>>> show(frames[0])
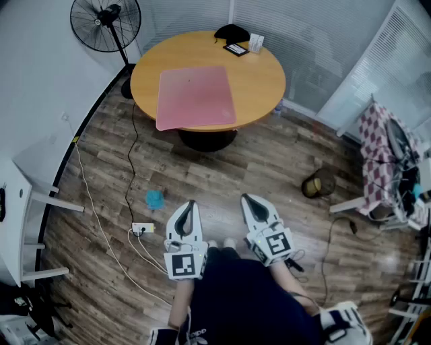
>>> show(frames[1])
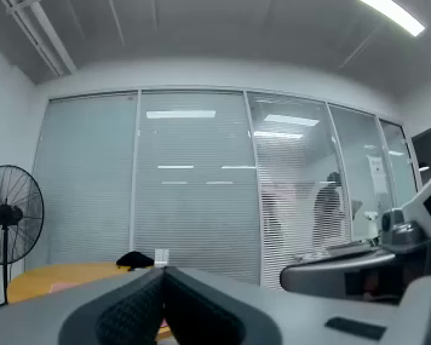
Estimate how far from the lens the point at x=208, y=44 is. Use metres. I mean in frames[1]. 1.79
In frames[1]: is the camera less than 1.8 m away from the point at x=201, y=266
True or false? True
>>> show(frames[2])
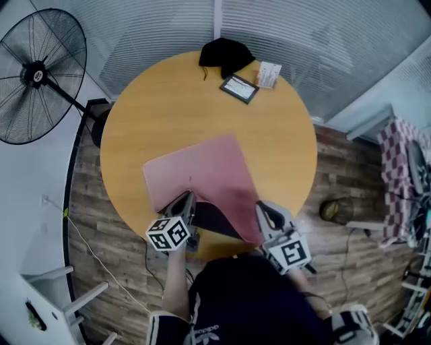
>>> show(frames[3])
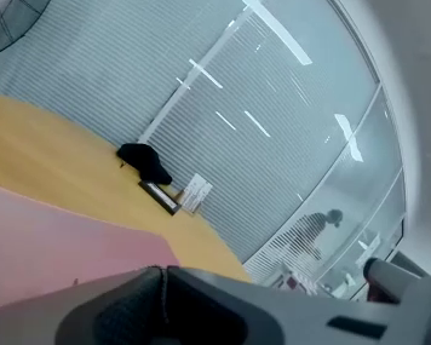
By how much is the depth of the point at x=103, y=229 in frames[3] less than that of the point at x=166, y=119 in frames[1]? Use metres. 1.25
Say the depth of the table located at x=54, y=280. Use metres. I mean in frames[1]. 0.53
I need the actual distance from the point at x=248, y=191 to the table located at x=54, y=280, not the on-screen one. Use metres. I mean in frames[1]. 1.38
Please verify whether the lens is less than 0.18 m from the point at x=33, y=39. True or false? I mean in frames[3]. False
